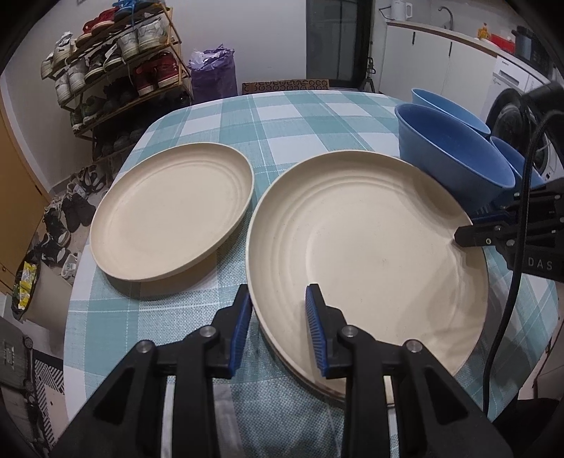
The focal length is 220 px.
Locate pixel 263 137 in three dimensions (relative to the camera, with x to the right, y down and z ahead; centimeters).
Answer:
(-2.6, -14.7, 30.6)

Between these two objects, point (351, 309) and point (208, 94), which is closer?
point (351, 309)

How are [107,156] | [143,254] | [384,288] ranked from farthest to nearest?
[107,156] > [143,254] > [384,288]

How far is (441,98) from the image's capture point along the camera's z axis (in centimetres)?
28.6

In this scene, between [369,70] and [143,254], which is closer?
[143,254]

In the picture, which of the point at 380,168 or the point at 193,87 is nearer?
the point at 380,168

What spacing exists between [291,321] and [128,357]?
3.75 inches

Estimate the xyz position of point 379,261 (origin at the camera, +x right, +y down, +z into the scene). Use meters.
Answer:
(0.078, 0.021, 0.157)

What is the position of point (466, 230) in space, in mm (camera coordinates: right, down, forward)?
(160, -3, 135)

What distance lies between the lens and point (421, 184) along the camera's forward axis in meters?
0.173

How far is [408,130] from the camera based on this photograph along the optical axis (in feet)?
0.532

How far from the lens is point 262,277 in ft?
0.435

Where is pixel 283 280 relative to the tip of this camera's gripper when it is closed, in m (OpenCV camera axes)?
(0.002, -0.004, 0.011)

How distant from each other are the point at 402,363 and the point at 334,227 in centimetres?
12.3

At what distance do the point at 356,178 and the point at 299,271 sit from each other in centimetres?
10.5

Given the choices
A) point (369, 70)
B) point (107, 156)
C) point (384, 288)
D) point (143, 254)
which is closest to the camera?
point (384, 288)

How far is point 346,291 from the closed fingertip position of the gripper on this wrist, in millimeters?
49

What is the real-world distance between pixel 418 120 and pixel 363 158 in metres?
0.142

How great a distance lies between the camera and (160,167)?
25.3 centimetres

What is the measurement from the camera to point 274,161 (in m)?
0.264

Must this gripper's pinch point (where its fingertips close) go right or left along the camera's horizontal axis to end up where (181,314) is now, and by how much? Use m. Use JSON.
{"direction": "left", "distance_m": 0.079}

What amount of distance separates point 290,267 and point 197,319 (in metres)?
0.082

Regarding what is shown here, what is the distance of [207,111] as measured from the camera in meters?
0.401

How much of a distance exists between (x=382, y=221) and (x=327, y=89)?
1198 millimetres

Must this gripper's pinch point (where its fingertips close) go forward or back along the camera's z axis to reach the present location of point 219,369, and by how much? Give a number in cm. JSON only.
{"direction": "back", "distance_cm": 6.8}

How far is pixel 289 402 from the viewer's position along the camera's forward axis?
0.366 ft

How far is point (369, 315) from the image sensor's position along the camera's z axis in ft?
0.441
